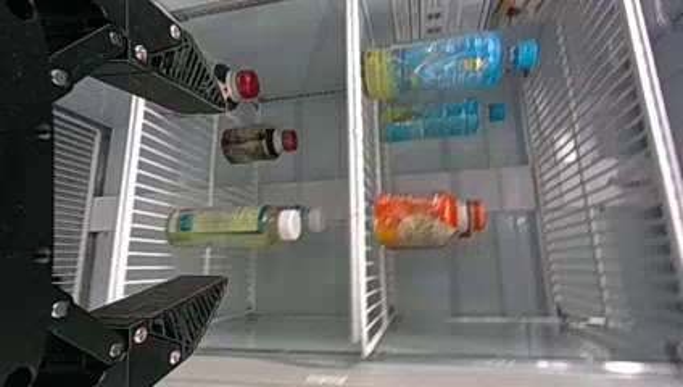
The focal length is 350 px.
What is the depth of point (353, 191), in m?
0.358
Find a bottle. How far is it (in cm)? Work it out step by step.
Location: (256, 226)
Endpoints: (166, 226), (300, 226)
Size in pixels = 300 - 166 = 134 px
True size ≈ 18.6 cm
Depth = focal length × true size / size in pixels = 350 × 18.6 / 134 = 48.6 cm
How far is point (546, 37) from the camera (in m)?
0.559
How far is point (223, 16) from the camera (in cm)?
52.1
